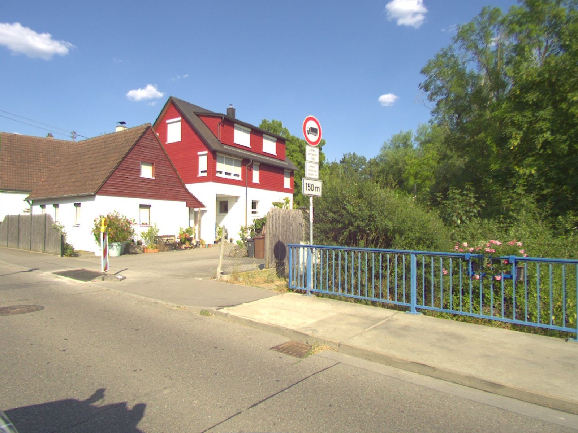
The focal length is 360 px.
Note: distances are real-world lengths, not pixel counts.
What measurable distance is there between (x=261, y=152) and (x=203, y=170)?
20.9 feet

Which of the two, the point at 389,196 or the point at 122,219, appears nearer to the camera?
the point at 389,196

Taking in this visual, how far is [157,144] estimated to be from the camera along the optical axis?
20362mm

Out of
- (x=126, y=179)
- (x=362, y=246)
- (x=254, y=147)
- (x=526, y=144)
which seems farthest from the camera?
(x=254, y=147)

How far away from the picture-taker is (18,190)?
30677 mm

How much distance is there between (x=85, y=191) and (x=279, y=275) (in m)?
12.6

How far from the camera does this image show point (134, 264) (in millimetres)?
15120

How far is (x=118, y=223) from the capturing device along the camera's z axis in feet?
54.8

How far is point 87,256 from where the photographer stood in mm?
17097

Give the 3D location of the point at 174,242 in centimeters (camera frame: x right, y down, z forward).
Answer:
(-688, 152, 2124)

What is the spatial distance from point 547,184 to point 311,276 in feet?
26.0

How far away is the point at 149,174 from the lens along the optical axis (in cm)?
2012

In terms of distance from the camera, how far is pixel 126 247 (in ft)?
60.3

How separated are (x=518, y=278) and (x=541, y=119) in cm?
912

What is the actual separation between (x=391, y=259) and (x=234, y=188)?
771 inches

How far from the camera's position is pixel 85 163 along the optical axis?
20.8 m

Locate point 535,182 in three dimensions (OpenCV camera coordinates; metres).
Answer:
(7.85, -1.08, 12.15)

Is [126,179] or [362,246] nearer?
[362,246]

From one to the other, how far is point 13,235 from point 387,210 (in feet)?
68.0

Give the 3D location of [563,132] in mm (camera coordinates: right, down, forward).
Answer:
(8838, -2632, 12353)

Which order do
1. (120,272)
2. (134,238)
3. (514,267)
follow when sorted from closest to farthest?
(514,267)
(120,272)
(134,238)

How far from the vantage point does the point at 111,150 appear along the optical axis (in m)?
20.2

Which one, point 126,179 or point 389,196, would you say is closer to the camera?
point 389,196
